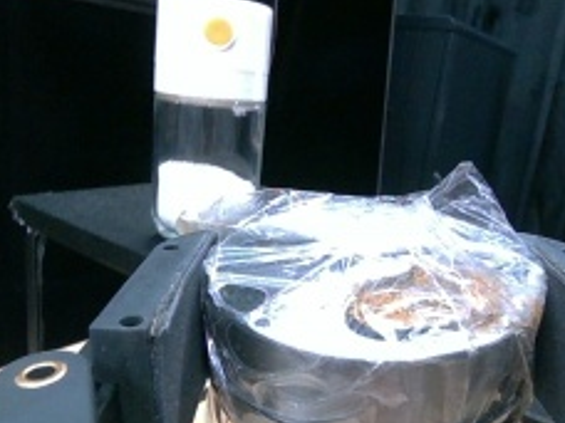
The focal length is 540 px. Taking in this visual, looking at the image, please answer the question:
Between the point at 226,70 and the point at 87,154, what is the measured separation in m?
1.109

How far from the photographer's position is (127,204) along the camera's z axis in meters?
0.382

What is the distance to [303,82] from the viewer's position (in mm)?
1557

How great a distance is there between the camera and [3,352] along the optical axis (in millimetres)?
1244

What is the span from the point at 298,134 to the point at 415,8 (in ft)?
3.309

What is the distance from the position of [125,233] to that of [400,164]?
1376 mm

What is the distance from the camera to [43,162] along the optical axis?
1217 millimetres

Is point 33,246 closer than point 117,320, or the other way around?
point 117,320

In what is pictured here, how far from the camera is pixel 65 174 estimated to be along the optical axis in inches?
49.70

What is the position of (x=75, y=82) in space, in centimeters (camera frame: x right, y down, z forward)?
(-45.4, -28.4, 123.0)

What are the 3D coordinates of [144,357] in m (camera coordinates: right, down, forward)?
(-0.017, 0.019, 0.069)

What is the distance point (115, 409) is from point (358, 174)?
1.488 m

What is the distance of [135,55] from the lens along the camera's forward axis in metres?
1.324

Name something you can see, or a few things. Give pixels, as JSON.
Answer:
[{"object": "glass jar", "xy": [367, 357]}]

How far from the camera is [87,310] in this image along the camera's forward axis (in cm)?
133.7

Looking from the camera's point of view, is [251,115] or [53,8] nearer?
[251,115]

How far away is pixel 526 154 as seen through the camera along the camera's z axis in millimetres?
1995

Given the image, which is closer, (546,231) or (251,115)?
(251,115)
